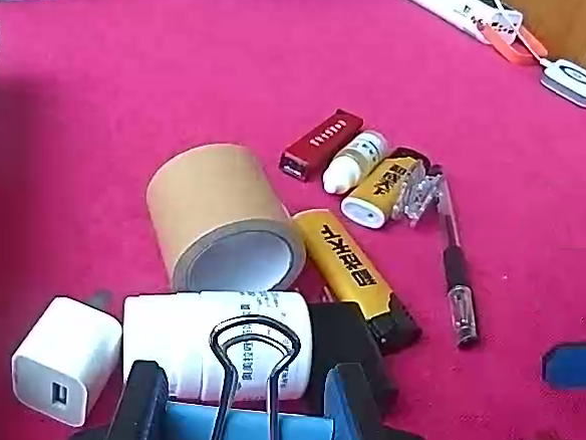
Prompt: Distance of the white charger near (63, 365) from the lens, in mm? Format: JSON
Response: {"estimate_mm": 173}

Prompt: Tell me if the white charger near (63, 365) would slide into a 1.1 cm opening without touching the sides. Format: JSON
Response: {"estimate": false}

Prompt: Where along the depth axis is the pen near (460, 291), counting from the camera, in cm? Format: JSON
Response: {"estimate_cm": 26.9}

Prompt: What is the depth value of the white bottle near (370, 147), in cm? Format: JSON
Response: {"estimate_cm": 33.2}

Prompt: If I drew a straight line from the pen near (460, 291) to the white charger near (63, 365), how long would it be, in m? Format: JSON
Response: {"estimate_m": 0.180}

